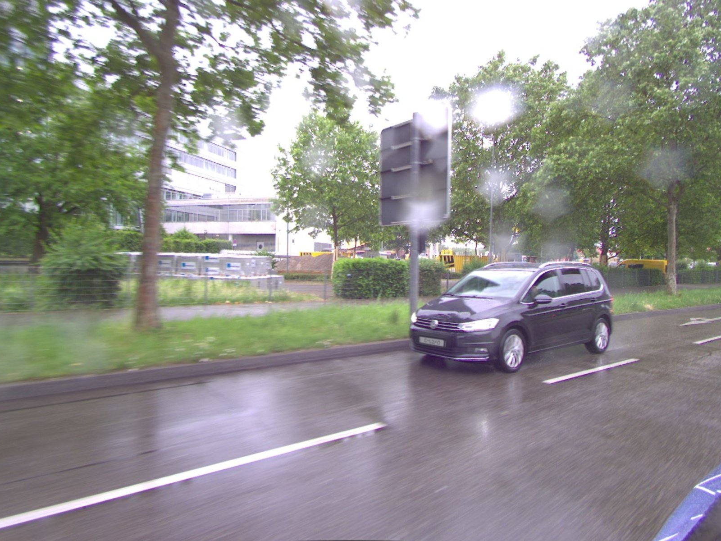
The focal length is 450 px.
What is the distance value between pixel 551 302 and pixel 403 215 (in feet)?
17.9

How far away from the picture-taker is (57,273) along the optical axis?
43.7ft

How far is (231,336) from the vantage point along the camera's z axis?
299 inches

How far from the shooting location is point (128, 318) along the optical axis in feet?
26.0

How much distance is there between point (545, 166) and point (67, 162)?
19.6 m

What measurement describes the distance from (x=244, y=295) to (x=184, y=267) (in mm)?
6655

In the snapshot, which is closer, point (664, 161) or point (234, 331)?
point (234, 331)

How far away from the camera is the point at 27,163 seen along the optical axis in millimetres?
17693

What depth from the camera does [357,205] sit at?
112 ft

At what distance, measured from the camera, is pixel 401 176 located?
12108 millimetres

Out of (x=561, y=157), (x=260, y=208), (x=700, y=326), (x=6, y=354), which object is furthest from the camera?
(x=260, y=208)

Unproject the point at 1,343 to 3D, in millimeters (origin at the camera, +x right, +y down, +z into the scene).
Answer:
(-5594, 1086, 6852)

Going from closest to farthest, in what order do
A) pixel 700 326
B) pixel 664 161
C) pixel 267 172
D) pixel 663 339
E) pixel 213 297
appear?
1. pixel 663 339
2. pixel 700 326
3. pixel 213 297
4. pixel 664 161
5. pixel 267 172

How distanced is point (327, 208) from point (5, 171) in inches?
834

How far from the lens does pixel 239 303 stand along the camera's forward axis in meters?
16.4

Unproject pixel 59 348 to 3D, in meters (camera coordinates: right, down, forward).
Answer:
(-4.53, 1.12, 6.63)

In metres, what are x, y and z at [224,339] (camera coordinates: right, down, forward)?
(-2.26, 1.10, 7.39)

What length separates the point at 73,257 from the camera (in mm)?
13594

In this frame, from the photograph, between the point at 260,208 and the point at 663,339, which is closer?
the point at 663,339

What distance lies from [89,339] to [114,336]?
1.21ft

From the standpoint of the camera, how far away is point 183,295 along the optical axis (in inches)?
626

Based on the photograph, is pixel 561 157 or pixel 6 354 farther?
pixel 561 157

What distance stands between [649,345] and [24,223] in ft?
74.3
